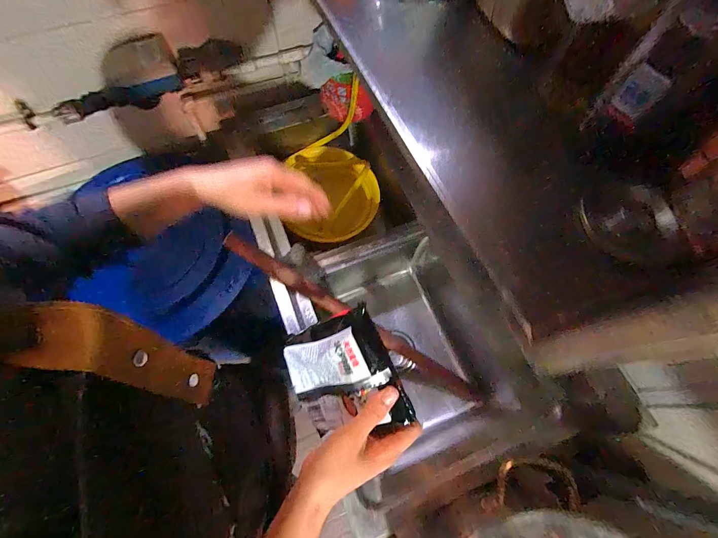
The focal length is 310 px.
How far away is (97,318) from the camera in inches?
7.58

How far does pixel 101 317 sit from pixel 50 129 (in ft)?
2.871

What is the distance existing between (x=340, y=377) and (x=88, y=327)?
229 mm

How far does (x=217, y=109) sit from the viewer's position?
87.5 cm

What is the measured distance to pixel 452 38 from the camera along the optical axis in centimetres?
46.2

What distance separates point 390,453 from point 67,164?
3.493ft

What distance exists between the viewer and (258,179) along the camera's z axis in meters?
0.365

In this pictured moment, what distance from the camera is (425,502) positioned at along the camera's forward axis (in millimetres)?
548

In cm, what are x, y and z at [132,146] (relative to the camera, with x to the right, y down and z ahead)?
(-62.4, -33.7, 85.9)

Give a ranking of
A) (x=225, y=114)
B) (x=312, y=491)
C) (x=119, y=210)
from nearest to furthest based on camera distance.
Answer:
(x=312, y=491) < (x=119, y=210) < (x=225, y=114)

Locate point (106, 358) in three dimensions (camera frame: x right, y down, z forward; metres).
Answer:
(-0.159, 0.056, 0.196)

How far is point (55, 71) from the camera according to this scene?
67.2cm

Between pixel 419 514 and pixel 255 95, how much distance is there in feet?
3.424

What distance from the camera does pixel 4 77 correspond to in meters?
0.654

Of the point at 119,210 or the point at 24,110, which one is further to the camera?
the point at 24,110

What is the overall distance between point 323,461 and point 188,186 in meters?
0.332

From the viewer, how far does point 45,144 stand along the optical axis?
2.522 feet

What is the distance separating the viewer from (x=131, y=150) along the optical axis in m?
0.869

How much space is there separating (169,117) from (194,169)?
2.142 feet

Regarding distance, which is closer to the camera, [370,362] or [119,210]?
[370,362]

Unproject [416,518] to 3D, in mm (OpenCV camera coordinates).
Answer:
(99, 428, 536)

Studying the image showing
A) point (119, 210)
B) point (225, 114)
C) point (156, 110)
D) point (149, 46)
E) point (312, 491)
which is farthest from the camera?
point (225, 114)

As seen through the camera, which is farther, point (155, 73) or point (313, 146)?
point (313, 146)
